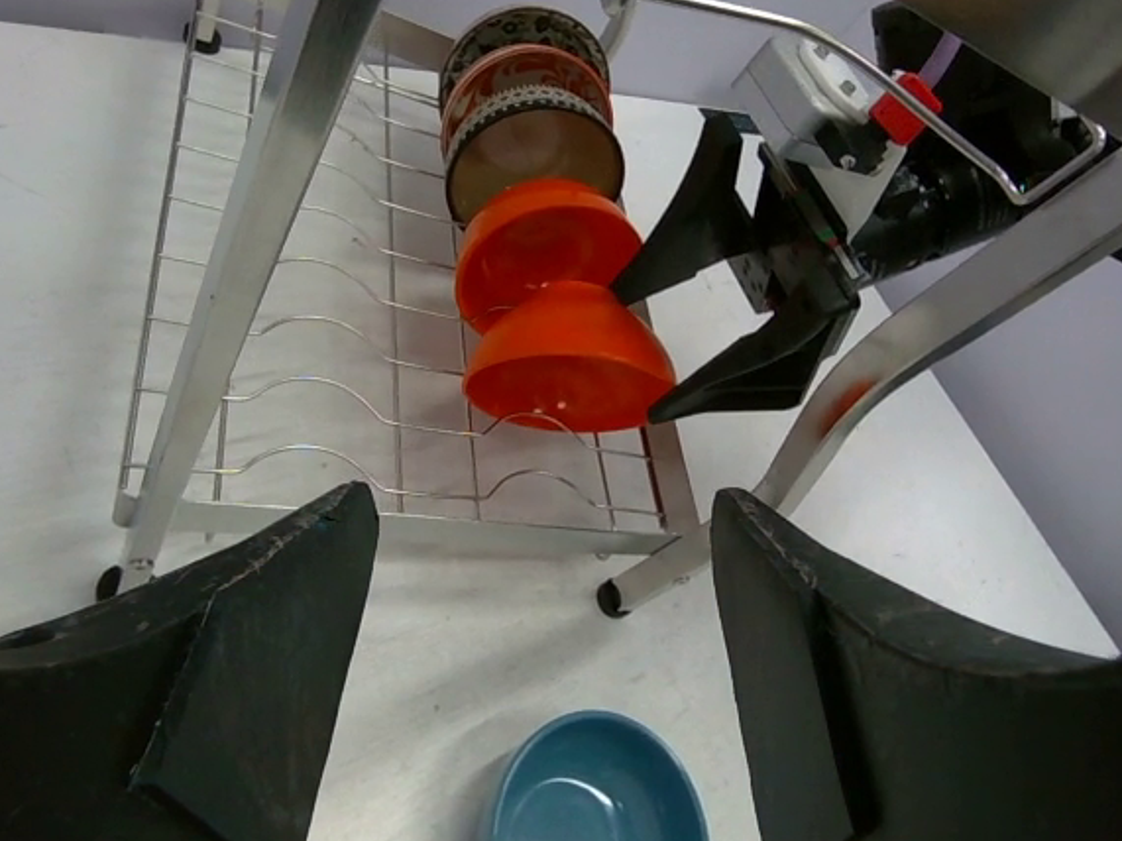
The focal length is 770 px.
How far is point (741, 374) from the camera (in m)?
0.367
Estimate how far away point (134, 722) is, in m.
0.070
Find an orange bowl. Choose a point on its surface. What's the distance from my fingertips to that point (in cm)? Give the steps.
Where the fingertips would meet: pixel (539, 505), depth ≈ 14.9 cm
Orange bowl: pixel (570, 360), depth ≈ 39.4 cm
Forward = object depth − fingertip depth = 39.4 − 14.9 = 24.5 cm
Right of the fingertips ≈ 0.7 cm
Down from the fingertips ≈ -4.6 cm
Distance = √(forward² + right² + down²) = √(24.5² + 0.7² + (-4.6)²) = 24.9 cm
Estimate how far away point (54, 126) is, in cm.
42.2
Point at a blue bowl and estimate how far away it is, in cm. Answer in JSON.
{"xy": [596, 804], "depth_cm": 38.9}
